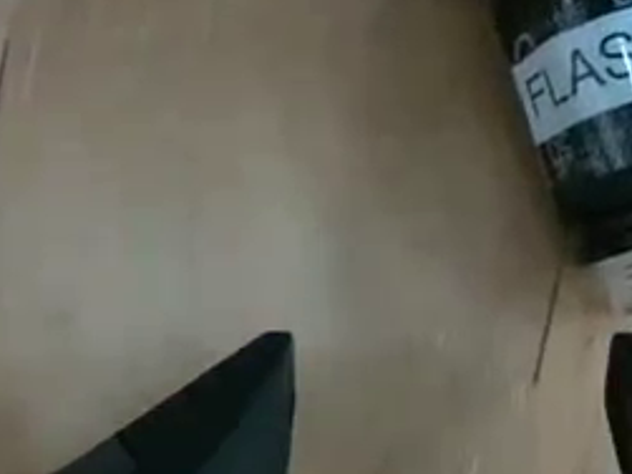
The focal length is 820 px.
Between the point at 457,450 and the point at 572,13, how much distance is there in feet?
0.22

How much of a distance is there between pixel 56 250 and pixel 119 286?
10 millimetres

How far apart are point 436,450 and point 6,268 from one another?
0.218 feet

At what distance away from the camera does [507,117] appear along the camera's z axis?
132 mm

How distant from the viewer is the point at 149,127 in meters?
0.13

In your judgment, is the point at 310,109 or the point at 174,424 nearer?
the point at 174,424

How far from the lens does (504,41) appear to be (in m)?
0.13

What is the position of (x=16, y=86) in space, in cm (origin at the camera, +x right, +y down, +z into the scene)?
(-4.4, -2.2, 12.6)

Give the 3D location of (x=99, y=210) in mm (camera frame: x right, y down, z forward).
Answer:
(-31, -4, 122)

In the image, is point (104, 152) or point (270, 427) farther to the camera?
point (104, 152)

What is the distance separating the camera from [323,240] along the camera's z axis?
124 millimetres

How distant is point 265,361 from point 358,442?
2.9 cm

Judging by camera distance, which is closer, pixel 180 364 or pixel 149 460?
pixel 149 460

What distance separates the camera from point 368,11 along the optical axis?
0.13m

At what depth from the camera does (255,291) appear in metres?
0.12

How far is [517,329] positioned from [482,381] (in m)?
0.01

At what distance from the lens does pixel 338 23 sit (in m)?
0.13

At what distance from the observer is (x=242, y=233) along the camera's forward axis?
0.12m

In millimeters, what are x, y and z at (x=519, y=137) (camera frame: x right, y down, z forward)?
(34, -16, 131)

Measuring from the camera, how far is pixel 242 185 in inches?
4.93

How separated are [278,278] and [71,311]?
2.9cm
